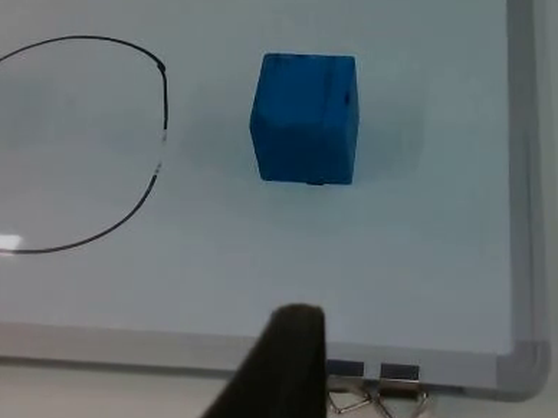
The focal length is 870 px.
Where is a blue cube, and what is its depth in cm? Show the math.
Location: (304, 119)
Edges: (302, 181), (307, 54)
Size in pixels = √((307 − 302)² + (181 − 54)²) = 127 px
Actual size ≈ 6.7 cm
Depth = focal length × actual size / size in pixels = 870 × 6.7 / 127 = 45.9 cm
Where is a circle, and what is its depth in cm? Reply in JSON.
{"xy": [36, 160], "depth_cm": 49.0}
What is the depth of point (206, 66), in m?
0.530
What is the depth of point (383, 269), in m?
0.434
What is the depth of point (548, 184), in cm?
47.0
